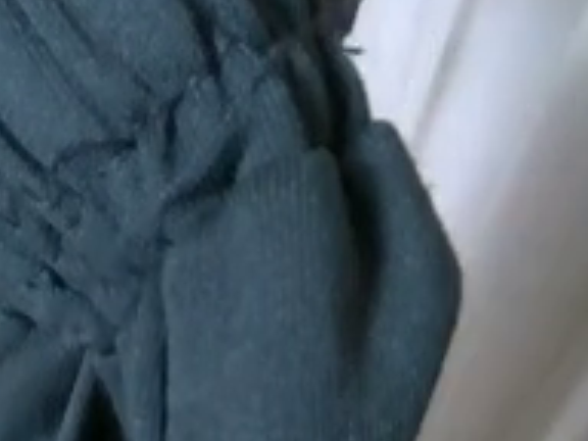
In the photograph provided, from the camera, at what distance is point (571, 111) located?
35.27 inches

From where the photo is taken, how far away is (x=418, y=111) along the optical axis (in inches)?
43.34

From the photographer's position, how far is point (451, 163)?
1.063 metres

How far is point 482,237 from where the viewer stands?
3.386 feet

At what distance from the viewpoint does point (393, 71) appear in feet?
3.701

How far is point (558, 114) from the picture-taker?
90.9 centimetres

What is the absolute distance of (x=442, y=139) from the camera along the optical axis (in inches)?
42.04

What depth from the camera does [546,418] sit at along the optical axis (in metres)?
1.011
